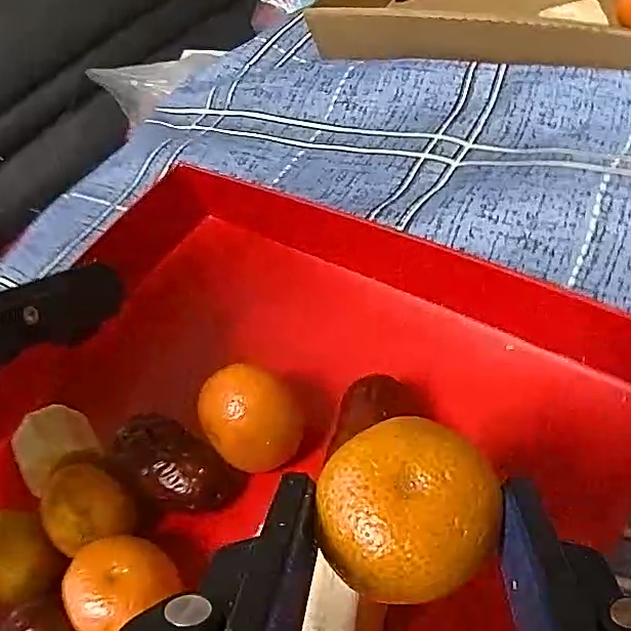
Q1. With the camera as the reference point, is the cardboard tray at (494,36) farther or closer than the tangerine?
a) closer
b) farther
A1. b) farther

Q2. Is the tangerine too wide to grasp if the fingers open to 0.56 inches?
a) No
b) Yes
A2. b) Yes

Q3. From the red box at (412,277) to the cardboard tray at (494,36): what is the 3D move in camera-relative left/right, up/down and forward/back?
a) right 1.7 inches / down 5.1 inches / forward 2.8 inches
b) left 1.7 inches / up 5.1 inches / forward 2.8 inches
c) right 1.7 inches / up 5.1 inches / forward 2.8 inches
d) left 1.7 inches / down 5.1 inches / forward 2.8 inches
A3. c) right 1.7 inches / up 5.1 inches / forward 2.8 inches

